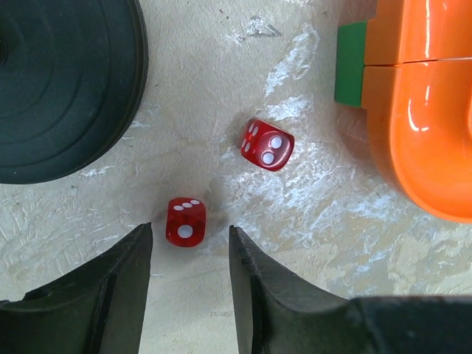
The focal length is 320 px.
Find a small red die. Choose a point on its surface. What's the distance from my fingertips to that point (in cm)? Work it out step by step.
Where the fingertips would meet: at (189, 231), depth ≈ 14.8 cm
Small red die: at (185, 230), depth ≈ 14.1 cm
Forward = object depth - fingertip depth = 14.1 - 14.8 = -0.7 cm
Right of the fingertips ≈ -0.2 cm
Down from the fingertips ≈ -0.2 cm
Straight-line distance = sqrt(forward^2 + right^2 + down^2) = sqrt((-0.7)^2 + (-0.2)^2 + (-0.2)^2) = 0.8 cm
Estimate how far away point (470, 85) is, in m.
0.107
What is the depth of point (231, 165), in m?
0.150
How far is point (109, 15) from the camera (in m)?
0.110
